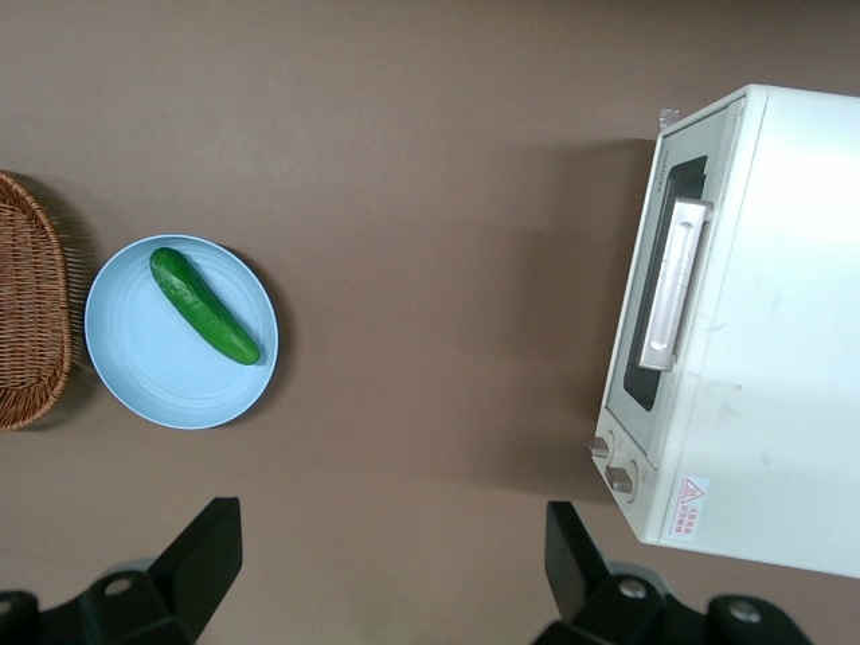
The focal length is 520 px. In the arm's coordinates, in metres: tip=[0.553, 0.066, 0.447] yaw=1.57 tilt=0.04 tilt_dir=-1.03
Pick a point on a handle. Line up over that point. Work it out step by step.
Handle: pixel (691, 214)
Where the gripper would land: (444, 310)
Error right in the picture ≈ 0.194 m
Error up in the picture ≈ 0.094 m
Picture right, in the arm's axes = (cos(yaw), sin(yaw)) = (cos(1.57), sin(1.57)) = (0.001, 1.000)
Picture up, in the arm's axes = (-sin(yaw), cos(yaw)) = (-1.000, 0.001)
Move = error right × picture right + error up × picture up = 0.194 × (0.001, 1.000) + 0.094 × (-1.000, 0.001) = (-0.094, 0.194) m
Goal = tip + move = (0.553, 0.066) + (-0.094, 0.194) = (0.459, 0.260) m
Length of the move = √((-0.094)² + 0.194²) = 0.216 m
Already lined up (within 0.02 m)? 0.216 ≥ 0.02, so no
